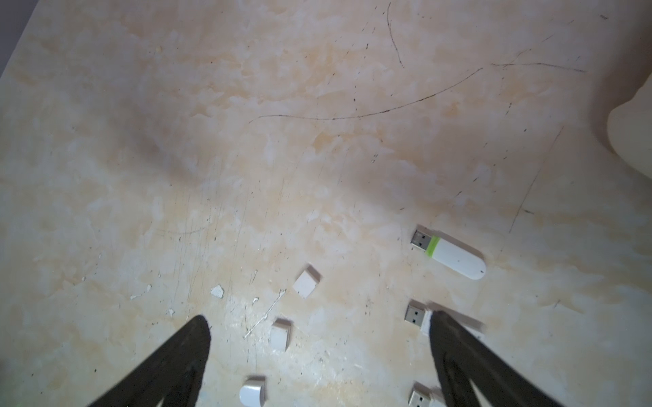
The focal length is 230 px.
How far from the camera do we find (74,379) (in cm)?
24.5

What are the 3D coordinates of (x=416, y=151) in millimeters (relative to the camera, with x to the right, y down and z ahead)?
(85, -36, 197)

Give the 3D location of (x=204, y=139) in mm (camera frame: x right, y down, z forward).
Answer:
(-120, -55, 242)

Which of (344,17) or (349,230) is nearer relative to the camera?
(349,230)

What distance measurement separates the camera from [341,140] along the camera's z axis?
211 millimetres

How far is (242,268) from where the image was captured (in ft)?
0.716

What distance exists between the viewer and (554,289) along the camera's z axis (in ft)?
0.548

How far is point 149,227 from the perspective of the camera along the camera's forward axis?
245 mm

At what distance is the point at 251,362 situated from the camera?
8.16 inches

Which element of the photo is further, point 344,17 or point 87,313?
point 87,313

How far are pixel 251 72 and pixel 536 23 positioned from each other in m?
0.254

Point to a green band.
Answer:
(432, 246)

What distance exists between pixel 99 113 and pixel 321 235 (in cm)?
30.4

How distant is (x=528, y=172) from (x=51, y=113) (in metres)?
0.527

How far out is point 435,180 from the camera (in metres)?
0.191

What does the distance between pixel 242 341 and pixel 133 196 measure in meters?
0.190

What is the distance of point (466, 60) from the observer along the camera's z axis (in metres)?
0.196

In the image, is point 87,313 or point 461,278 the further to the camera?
point 87,313
